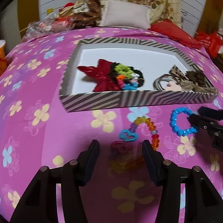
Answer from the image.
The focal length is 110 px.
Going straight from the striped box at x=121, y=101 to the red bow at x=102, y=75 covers 5.7 centimeters.
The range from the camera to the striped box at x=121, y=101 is 14.2 centimeters.
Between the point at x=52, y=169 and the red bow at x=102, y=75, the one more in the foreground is the point at x=52, y=169.
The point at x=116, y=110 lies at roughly 15.5 centimeters from the camera.
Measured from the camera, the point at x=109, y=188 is 9.7 centimeters away.
